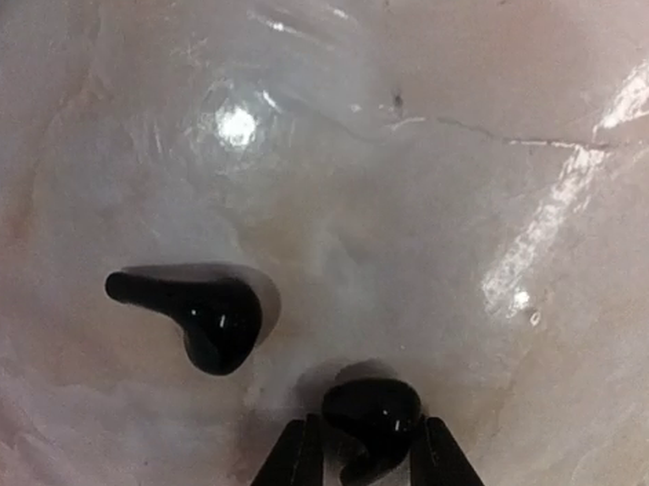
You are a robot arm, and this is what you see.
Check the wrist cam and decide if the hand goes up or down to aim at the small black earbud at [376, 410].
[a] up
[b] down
a
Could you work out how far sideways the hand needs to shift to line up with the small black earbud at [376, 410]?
0.2 cm right
